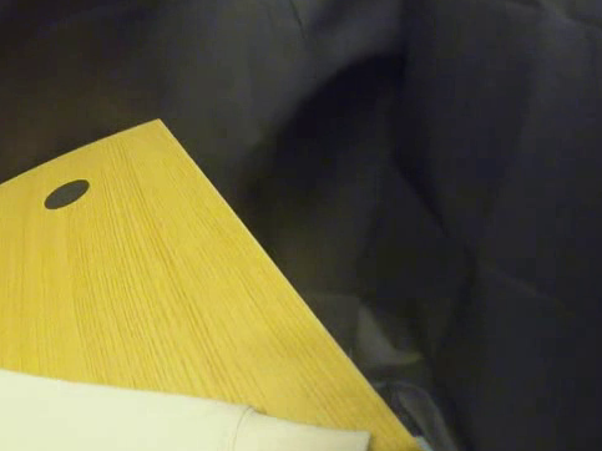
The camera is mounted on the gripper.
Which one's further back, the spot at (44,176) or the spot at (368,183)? spot at (368,183)
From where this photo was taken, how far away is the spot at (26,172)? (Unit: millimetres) 482
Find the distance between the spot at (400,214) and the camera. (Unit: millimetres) 664
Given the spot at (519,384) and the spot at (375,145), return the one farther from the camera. spot at (375,145)
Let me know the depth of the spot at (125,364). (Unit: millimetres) 215
